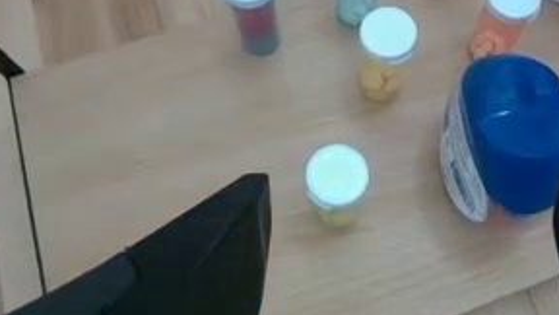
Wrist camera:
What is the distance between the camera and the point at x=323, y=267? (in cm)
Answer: 31.7 cm
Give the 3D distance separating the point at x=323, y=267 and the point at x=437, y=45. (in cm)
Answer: 13.8 cm
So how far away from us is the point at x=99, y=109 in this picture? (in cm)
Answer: 35.2 cm
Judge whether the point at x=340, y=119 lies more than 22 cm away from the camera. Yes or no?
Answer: Yes
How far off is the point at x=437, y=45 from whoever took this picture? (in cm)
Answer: 34.8 cm
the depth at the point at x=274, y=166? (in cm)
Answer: 33.5 cm
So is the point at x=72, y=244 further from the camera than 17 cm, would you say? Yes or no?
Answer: Yes
